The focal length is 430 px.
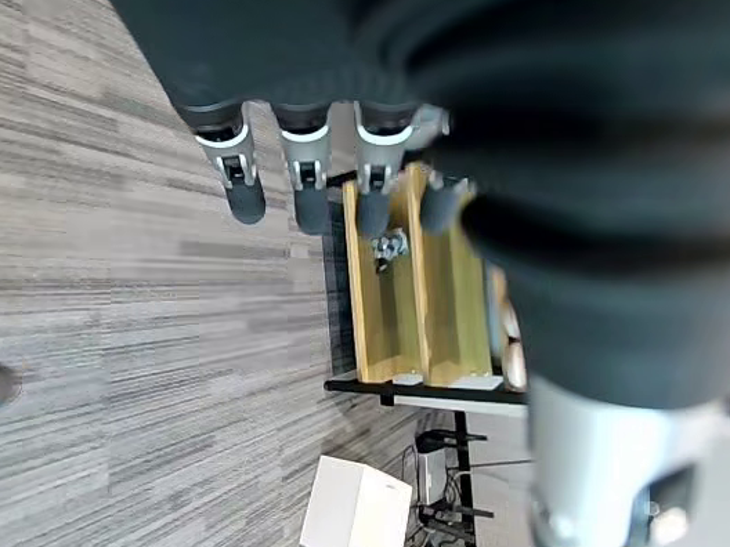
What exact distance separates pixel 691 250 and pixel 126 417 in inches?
29.98

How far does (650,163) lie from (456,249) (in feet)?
3.436

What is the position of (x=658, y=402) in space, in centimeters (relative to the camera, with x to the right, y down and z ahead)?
(3.8, 1.7, 5.4)

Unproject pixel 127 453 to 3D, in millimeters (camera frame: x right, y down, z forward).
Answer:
(-360, 275, 653)

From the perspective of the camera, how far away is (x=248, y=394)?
85.3 cm

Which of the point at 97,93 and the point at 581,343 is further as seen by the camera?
the point at 97,93

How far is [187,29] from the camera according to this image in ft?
0.227

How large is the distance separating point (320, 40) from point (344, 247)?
3.605 ft

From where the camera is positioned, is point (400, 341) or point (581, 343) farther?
point (400, 341)

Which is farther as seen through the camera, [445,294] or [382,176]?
[445,294]

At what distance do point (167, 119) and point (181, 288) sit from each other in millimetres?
290

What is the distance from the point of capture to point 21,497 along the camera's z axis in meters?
0.540

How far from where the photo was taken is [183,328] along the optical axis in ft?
2.448

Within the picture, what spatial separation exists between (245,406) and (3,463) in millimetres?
378

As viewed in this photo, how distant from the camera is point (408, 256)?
43.99 inches

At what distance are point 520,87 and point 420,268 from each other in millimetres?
905

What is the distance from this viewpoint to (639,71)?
0.043 metres

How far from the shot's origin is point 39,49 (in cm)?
59.4

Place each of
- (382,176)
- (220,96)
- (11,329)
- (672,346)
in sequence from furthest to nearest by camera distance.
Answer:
(11,329) > (382,176) > (220,96) > (672,346)

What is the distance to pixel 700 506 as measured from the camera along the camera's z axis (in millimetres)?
1288

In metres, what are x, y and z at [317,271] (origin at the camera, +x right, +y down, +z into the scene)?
(-0.121, -0.003, 1.055)

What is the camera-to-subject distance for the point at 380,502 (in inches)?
38.23

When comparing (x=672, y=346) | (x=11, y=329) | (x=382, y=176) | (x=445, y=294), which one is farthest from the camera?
(x=445, y=294)
